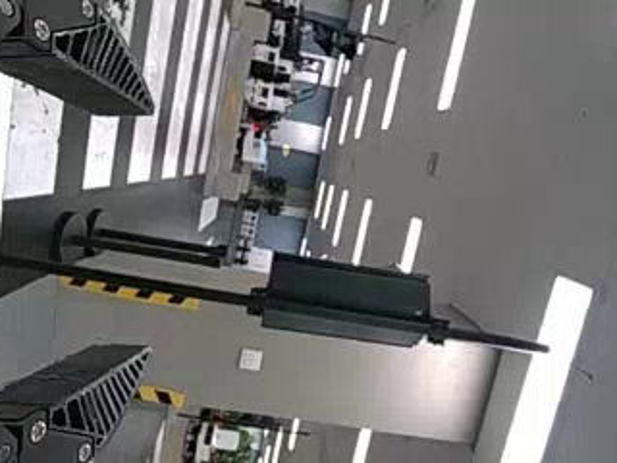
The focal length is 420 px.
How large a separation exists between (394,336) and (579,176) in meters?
1.34

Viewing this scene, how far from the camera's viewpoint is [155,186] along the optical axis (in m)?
3.75

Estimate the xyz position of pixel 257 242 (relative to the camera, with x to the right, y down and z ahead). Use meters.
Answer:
(-1.415, 0.289, 11.518)

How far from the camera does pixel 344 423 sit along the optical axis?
2555mm

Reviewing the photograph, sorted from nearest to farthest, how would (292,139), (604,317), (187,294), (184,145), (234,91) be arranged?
(187,294) → (604,317) → (184,145) → (234,91) → (292,139)

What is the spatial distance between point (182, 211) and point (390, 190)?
2644 millimetres

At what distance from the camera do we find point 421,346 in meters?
2.52

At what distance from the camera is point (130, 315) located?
2386 mm

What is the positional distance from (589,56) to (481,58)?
1.37m

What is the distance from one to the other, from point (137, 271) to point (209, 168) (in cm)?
410.9

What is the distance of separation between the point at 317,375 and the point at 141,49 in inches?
98.07

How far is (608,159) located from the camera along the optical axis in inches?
79.11

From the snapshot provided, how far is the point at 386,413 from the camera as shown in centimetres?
256.3

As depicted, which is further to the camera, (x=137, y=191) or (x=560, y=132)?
(x=137, y=191)

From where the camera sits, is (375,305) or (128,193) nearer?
(375,305)

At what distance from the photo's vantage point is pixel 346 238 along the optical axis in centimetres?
748.4

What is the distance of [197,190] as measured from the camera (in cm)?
570.3

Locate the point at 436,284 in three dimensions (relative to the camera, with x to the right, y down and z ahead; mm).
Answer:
(1103, 457, 3614)

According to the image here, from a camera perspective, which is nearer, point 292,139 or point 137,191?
point 137,191

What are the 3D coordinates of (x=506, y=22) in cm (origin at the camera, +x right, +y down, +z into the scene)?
(154.0, -163.7, 324.1)

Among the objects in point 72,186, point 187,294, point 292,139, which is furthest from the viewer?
point 292,139

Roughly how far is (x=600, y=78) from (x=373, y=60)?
6290 mm

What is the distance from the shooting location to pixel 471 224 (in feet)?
10.51
